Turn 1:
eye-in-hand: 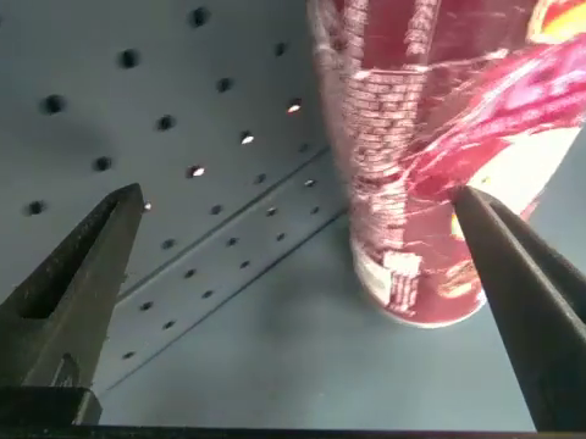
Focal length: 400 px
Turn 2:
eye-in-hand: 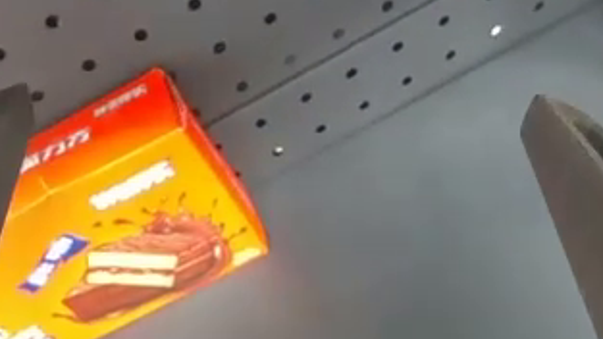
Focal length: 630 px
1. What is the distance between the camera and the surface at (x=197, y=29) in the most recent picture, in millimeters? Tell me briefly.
The camera is 277 millimeters from the surface at (x=197, y=29) in the most recent picture.
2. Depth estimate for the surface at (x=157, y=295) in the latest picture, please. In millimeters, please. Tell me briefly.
The camera is 305 millimeters from the surface at (x=157, y=295) in the latest picture.
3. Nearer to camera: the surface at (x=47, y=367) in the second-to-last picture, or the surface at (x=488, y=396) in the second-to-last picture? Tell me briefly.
Closer: the surface at (x=47, y=367) in the second-to-last picture
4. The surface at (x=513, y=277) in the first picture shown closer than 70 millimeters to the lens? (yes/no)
no
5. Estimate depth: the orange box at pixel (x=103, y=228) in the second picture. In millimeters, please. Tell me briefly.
It's about 262 millimeters away.
